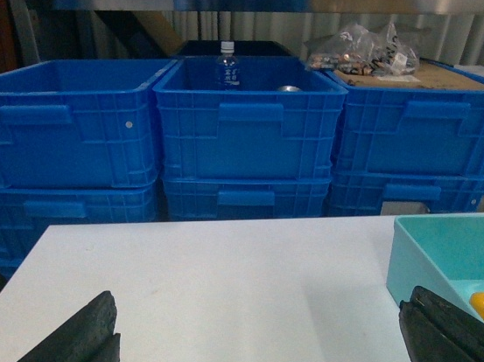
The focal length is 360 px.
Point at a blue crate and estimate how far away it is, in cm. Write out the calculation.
Location: (256, 132)
Edges: (162, 118), (337, 118)
Apparent span = 337 − 162 = 175 px
True span ≈ 29.1 cm
Depth = focal length × true span / apparent span = 360 × 29.1 / 175 = 59.9 cm
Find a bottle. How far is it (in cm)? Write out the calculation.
Location: (227, 63)
Edges: (216, 65), (238, 65)
Apparent span = 238 − 216 = 22 px
True span ≈ 5.3 cm
Depth = focal length × true span / apparent span = 360 × 5.3 / 22 = 86.7 cm
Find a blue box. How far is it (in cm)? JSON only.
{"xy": [18, 215], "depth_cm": 61.7}
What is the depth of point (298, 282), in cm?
48.0
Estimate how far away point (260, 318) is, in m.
0.425
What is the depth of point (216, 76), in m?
0.868
